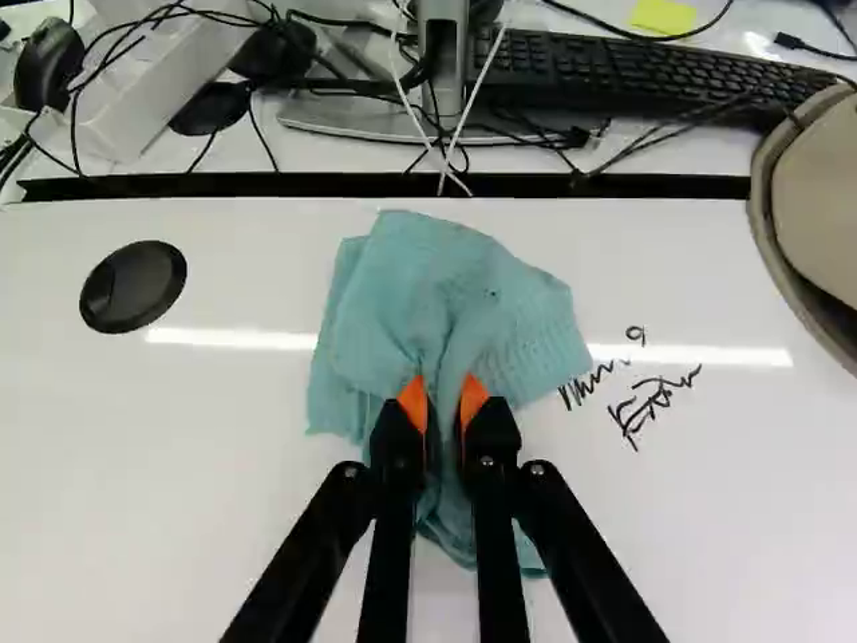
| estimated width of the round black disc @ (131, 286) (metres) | 0.094 |
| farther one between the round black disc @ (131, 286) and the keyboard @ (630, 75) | keyboard |
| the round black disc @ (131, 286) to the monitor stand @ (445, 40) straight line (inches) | 13.1 |
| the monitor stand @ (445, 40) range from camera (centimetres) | 25.9 |
